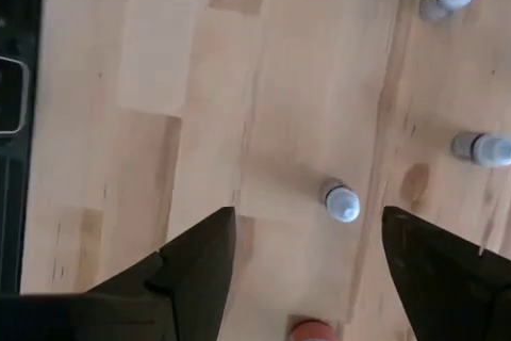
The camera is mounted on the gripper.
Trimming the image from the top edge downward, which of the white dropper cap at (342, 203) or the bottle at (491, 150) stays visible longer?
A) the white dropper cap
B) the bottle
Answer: A)
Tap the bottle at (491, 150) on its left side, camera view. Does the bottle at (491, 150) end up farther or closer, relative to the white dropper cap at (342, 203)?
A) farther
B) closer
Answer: A)
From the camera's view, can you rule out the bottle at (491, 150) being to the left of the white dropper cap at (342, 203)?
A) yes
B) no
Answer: A)
